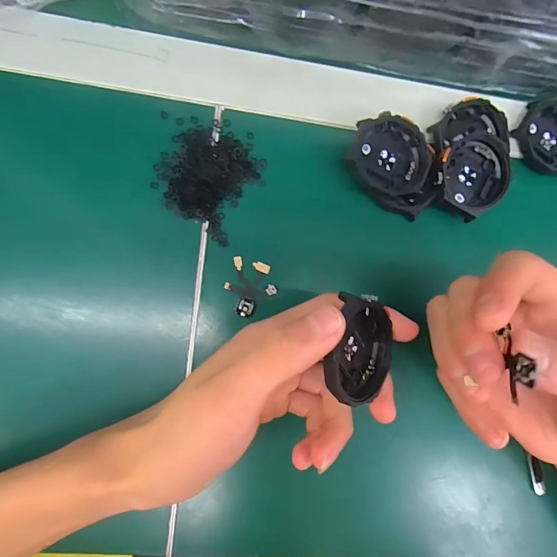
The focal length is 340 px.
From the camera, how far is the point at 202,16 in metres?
0.222

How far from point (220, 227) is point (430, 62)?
182mm

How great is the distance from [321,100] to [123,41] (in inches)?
5.18

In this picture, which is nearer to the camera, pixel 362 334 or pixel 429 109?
pixel 362 334

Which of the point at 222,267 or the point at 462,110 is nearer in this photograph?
the point at 222,267

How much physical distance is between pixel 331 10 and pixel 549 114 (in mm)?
170

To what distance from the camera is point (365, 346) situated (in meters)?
0.171

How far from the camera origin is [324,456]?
0.161 metres

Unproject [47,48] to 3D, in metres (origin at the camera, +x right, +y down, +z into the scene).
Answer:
(-0.139, -0.136, 0.216)

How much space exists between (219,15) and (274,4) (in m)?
0.034

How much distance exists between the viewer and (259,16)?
221 millimetres

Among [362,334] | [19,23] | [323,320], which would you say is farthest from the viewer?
[19,23]

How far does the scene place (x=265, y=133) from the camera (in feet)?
0.755

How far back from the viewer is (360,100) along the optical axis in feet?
0.827

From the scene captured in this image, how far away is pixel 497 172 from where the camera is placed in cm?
23.5

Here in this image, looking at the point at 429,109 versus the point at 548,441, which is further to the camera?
the point at 429,109

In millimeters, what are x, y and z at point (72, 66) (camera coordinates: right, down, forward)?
(-126, -127, 219)

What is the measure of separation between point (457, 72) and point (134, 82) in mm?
216

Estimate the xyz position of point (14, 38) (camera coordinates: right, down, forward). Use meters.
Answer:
(-0.157, -0.141, 0.214)

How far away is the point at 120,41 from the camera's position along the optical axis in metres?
0.223

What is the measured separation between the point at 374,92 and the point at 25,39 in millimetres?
221

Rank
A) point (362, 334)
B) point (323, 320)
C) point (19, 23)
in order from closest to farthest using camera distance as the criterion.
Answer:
1. point (323, 320)
2. point (362, 334)
3. point (19, 23)

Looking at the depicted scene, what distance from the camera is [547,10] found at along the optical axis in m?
0.206
